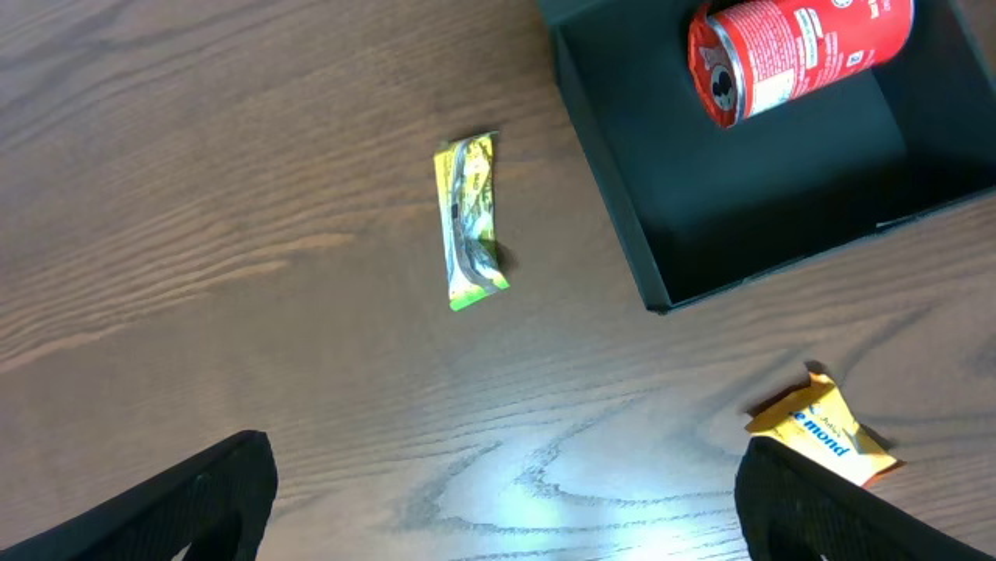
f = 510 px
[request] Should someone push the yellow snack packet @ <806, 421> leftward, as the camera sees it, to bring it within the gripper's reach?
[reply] Yes.
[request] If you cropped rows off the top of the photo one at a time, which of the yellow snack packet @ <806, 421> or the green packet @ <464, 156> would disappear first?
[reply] The green packet.
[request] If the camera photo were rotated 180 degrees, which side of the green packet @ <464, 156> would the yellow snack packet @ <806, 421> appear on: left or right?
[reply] Left.
